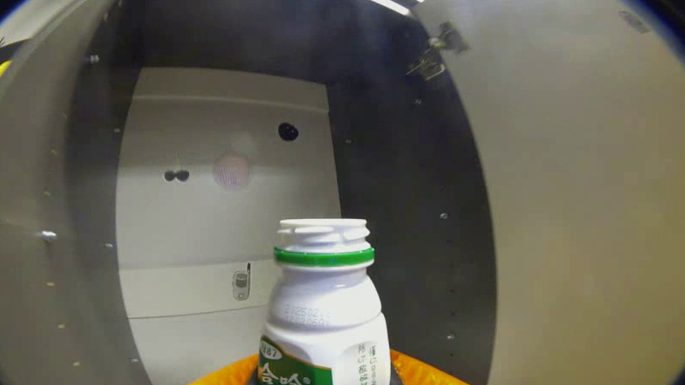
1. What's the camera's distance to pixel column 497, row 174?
233mm
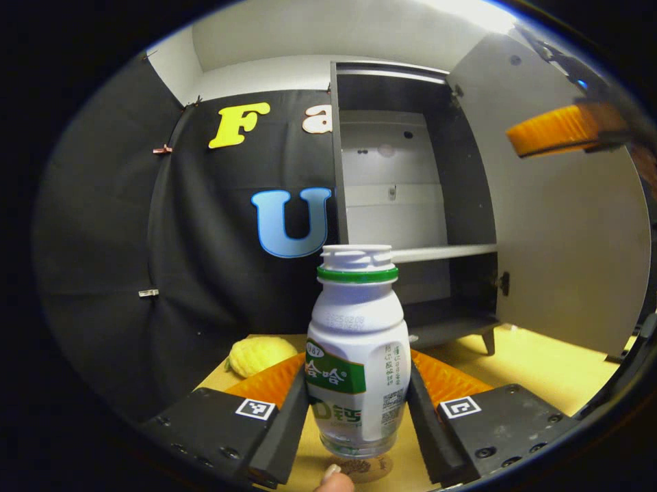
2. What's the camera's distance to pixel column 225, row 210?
848mm
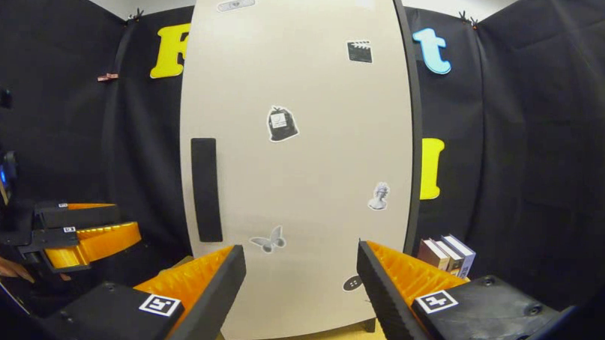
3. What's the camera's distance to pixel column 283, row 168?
335mm
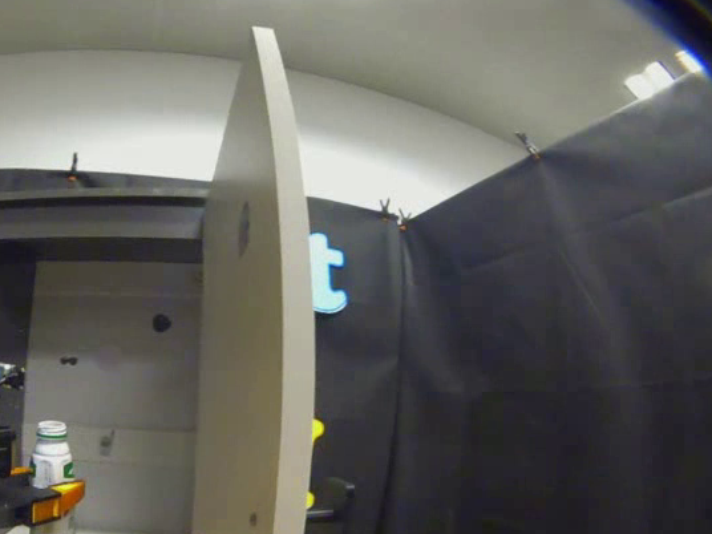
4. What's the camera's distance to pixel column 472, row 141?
2288mm
